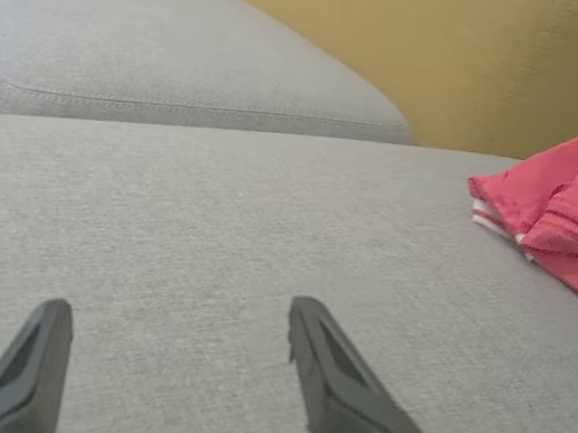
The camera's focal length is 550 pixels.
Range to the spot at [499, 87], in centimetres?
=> Roughly 74 centimeters.
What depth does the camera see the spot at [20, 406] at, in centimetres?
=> Roughly 7 centimeters.
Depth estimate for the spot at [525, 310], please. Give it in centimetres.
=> Roughly 29 centimeters.
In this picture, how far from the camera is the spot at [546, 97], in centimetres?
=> Roughly 74 centimeters.
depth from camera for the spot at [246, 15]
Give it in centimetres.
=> Roughly 89 centimeters.
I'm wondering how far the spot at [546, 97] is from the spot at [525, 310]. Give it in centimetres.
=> Roughly 52 centimeters.
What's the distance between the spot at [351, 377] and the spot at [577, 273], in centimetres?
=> Roughly 29 centimeters.
